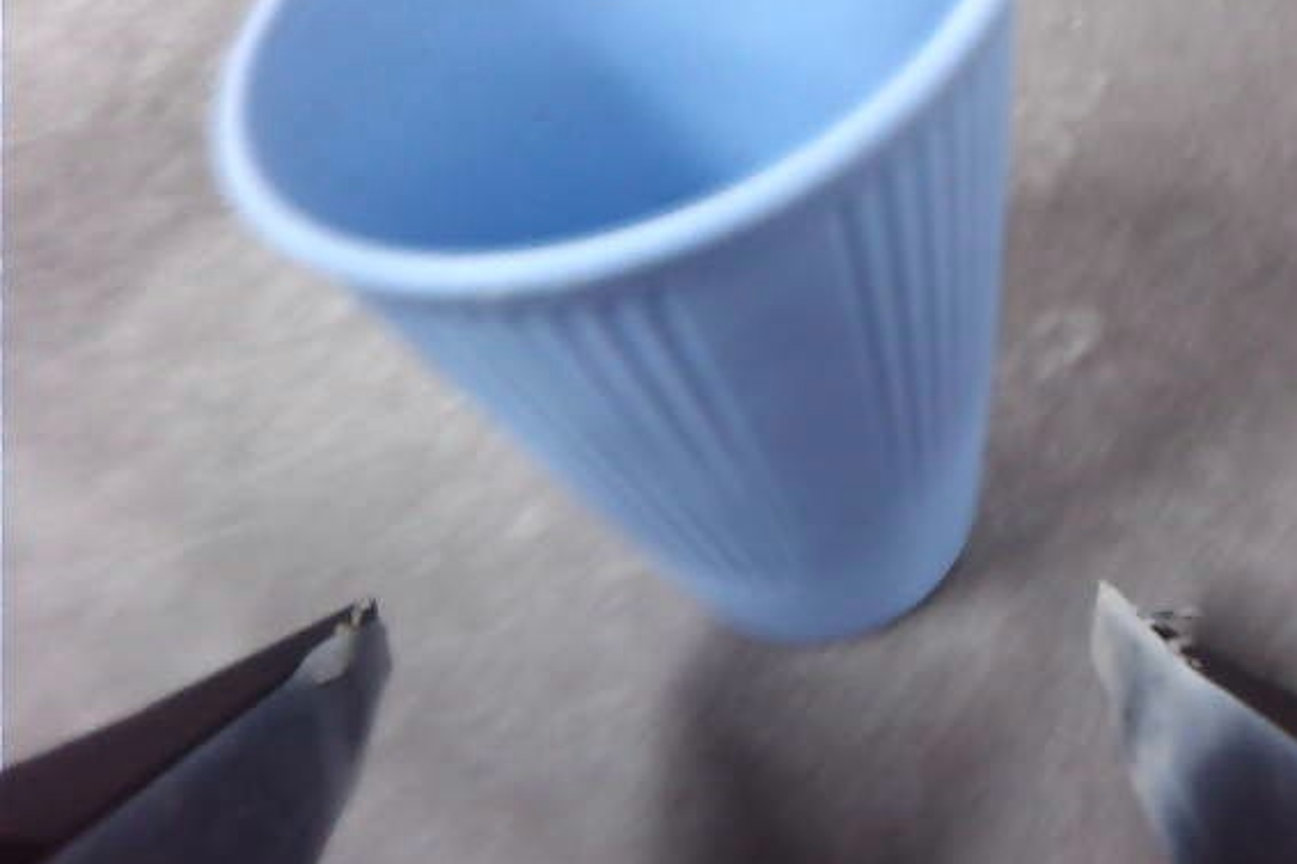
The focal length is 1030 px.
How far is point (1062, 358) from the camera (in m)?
0.19
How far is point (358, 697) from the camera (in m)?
0.12
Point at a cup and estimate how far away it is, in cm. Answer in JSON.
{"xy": [654, 147], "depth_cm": 15.9}
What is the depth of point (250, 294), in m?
0.27
